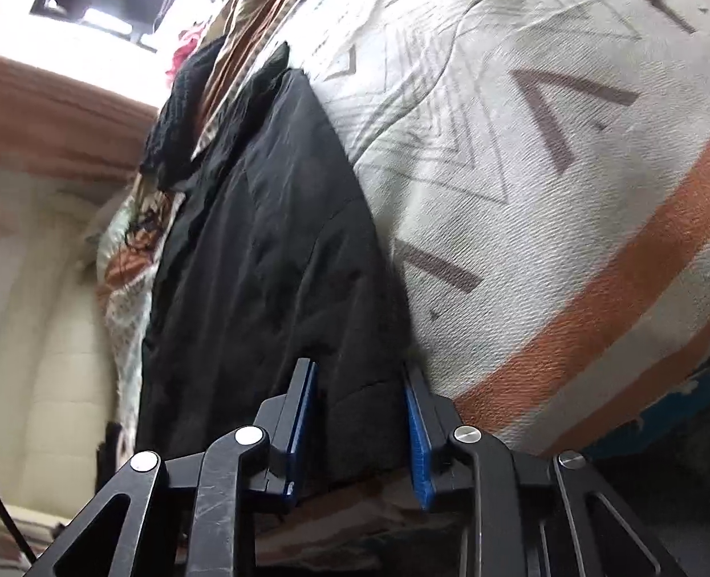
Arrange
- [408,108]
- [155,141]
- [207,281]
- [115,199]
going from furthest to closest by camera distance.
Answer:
1. [115,199]
2. [155,141]
3. [207,281]
4. [408,108]

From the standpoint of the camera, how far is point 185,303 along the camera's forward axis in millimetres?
313

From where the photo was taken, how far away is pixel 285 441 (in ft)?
0.260

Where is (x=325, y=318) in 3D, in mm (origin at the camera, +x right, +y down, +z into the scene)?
(-11, 11, 133)

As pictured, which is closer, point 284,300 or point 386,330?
point 386,330

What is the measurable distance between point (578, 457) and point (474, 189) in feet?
0.291

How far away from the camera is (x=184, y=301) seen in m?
0.316

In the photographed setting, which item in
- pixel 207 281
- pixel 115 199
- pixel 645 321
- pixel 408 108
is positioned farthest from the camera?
pixel 115 199

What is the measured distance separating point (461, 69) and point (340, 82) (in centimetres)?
12.0

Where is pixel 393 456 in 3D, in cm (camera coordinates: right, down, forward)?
(1.1, 4.8, 9.1)

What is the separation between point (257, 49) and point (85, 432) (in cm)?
133.3

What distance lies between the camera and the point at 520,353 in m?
0.087

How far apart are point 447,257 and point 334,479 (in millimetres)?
82

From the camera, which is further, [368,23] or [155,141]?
[155,141]

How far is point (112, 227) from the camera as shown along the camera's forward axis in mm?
1134

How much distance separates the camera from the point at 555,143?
0.088 metres

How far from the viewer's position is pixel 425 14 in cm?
15.4

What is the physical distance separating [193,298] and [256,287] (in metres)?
0.154

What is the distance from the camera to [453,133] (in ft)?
0.408

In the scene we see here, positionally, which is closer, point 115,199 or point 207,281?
point 207,281

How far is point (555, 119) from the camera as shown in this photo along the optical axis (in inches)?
3.46

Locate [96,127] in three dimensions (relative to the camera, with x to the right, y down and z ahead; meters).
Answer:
(-1.293, -0.798, 1.278)

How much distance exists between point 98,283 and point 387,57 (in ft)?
4.981
